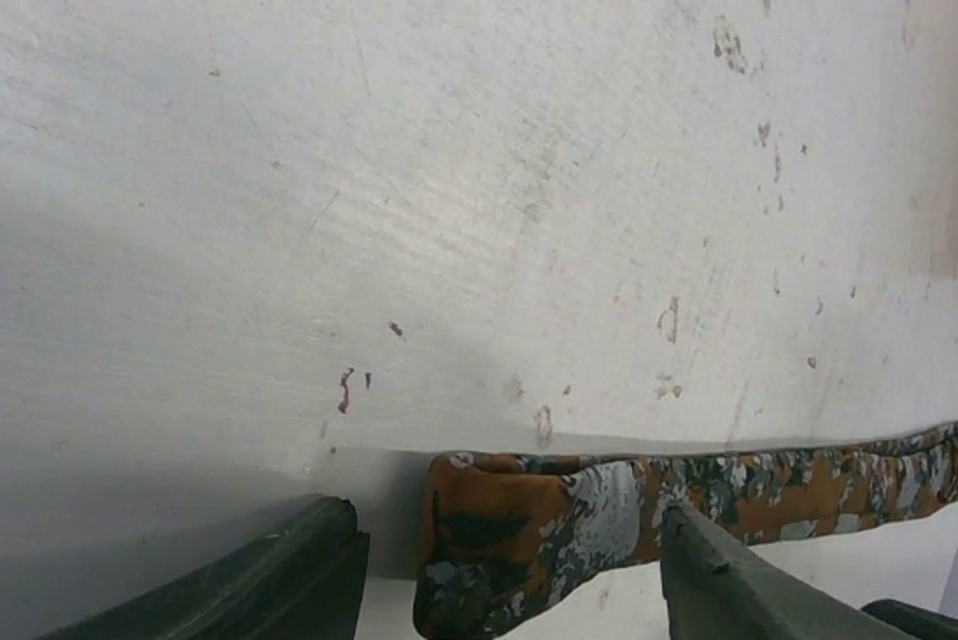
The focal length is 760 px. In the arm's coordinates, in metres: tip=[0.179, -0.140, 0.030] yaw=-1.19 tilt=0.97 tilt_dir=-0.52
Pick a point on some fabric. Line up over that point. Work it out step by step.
Fabric: at (538, 519)
Where the gripper would land: (497, 511)
Error right in the image ≈ 0.009 m
Error up in the image ≈ -0.005 m
Image right, in the arm's axes = (cos(yaw), sin(yaw)) = (cos(-1.19), sin(-1.19)) = (0.372, -0.928)
Image up, in the arm's axes = (-sin(yaw), cos(yaw)) = (0.928, 0.372)
Move = error right × image right + error up × image up = 0.009 × (0.372, -0.928) + (-0.005) × (0.928, 0.372) = (-0.001, -0.010) m
New position = tip + move = (0.179, -0.140) + (-0.001, -0.010) = (0.178, -0.150) m
Distance to move = √((-0.001)² + (-0.010)²) = 0.010 m
Lined up before the move (within 0.02 m)? 0.010 < 0.02, so yes
